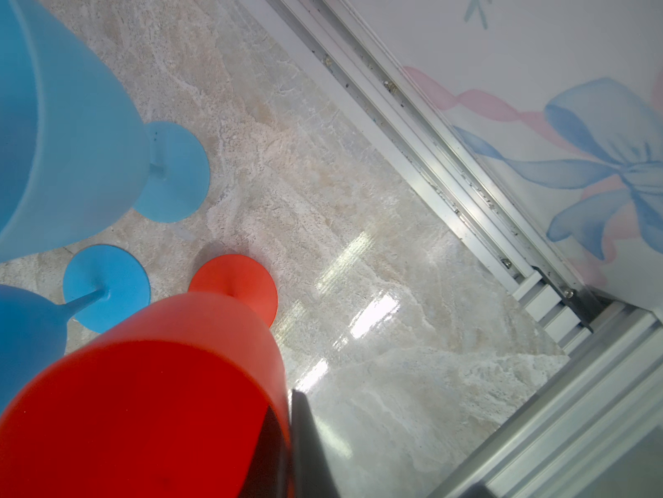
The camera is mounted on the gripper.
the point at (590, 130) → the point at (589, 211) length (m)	0.08
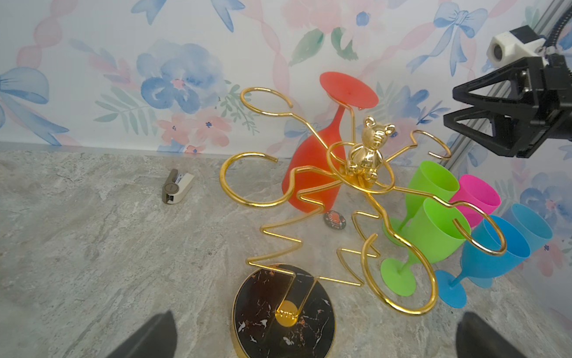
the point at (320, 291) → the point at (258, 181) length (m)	0.26
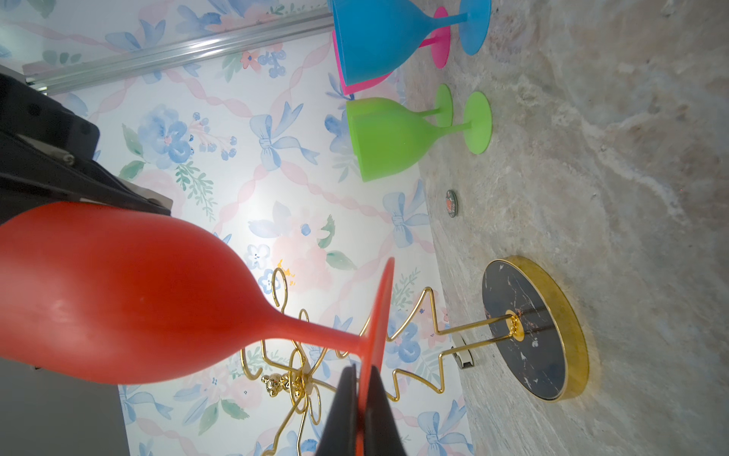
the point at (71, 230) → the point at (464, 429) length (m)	0.88
